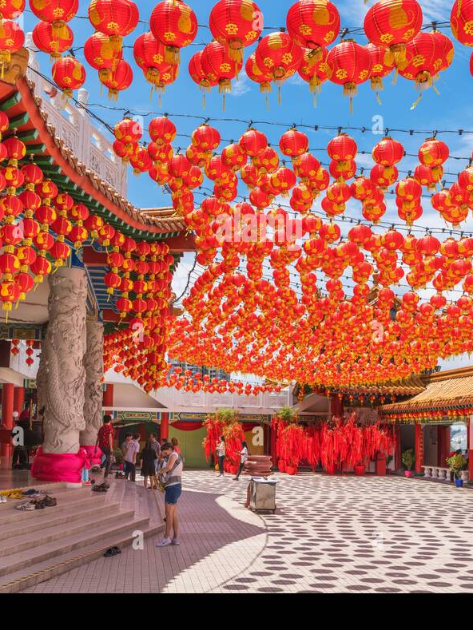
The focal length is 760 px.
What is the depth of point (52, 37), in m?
5.273
